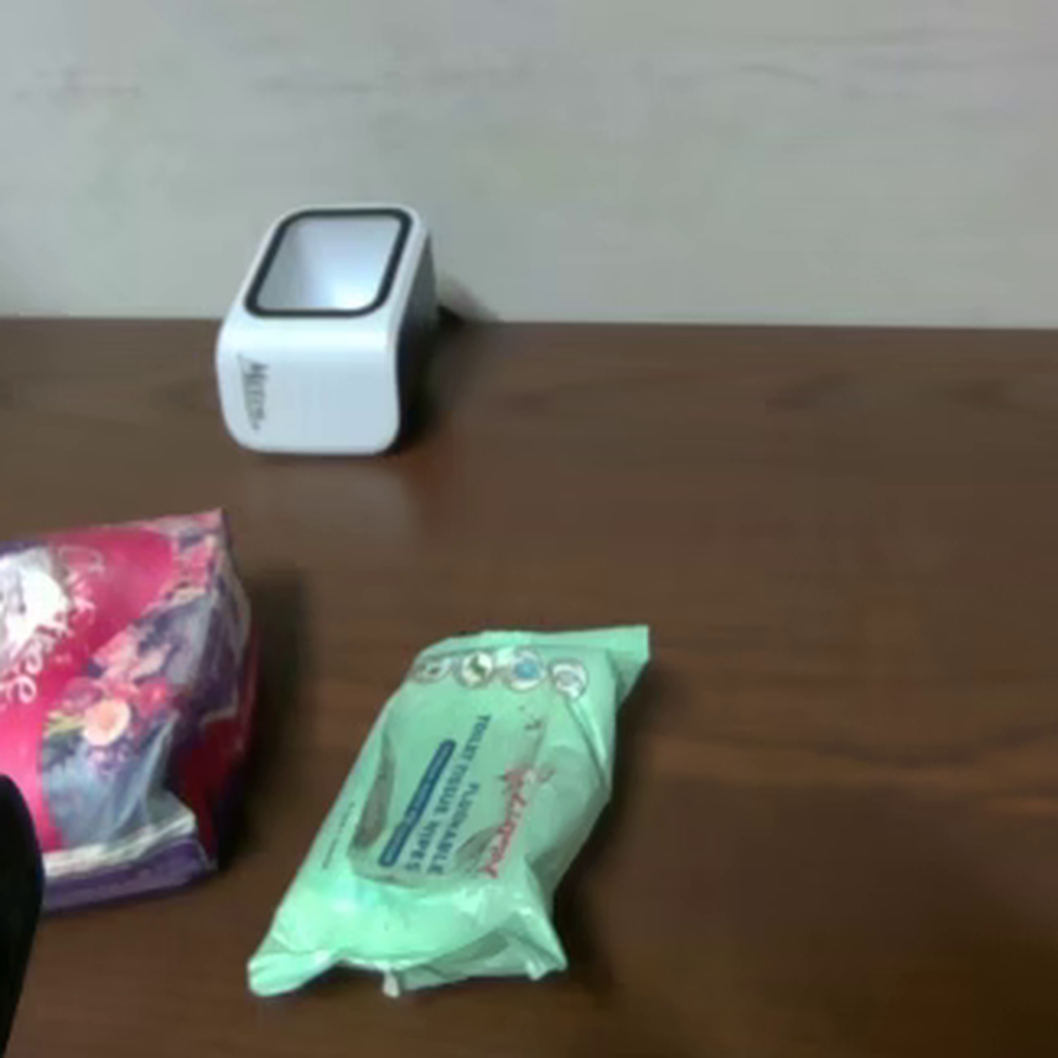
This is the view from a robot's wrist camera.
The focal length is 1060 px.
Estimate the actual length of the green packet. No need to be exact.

Roughly 11 cm

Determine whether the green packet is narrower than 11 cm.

Yes

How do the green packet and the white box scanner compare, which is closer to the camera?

The green packet

